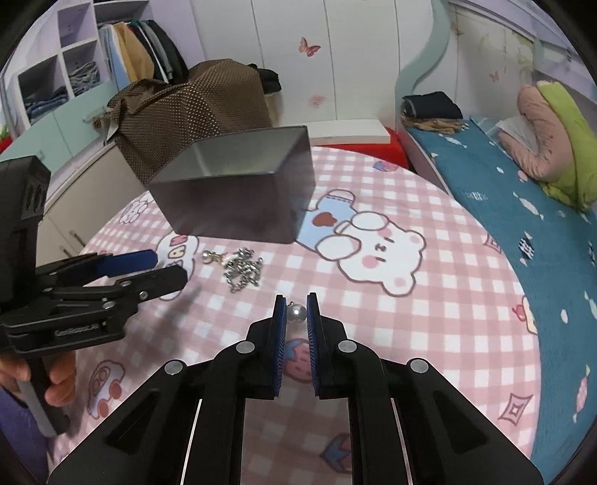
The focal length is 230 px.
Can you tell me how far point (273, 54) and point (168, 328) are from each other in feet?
4.835

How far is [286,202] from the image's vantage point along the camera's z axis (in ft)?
0.552

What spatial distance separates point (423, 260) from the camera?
161mm

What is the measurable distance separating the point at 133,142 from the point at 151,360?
95.6cm

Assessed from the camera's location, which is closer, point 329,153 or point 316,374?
point 316,374

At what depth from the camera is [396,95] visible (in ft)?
3.527

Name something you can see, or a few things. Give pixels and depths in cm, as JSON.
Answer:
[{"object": "pearl earring", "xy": [297, 312], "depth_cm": 13.0}]

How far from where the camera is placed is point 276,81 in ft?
3.429

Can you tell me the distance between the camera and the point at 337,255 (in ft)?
0.591

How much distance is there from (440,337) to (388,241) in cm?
9.0

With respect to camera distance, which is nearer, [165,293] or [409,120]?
[165,293]

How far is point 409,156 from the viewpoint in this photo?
1.077 meters

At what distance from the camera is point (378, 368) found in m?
0.066

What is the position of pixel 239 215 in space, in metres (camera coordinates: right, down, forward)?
(-0.045, -0.027, 0.185)

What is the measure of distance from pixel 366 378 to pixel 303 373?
0.242 ft

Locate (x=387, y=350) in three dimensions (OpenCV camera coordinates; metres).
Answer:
(0.058, 0.063, 0.124)

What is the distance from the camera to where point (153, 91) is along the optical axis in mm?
786

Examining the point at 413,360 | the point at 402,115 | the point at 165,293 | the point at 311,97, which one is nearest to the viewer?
the point at 413,360
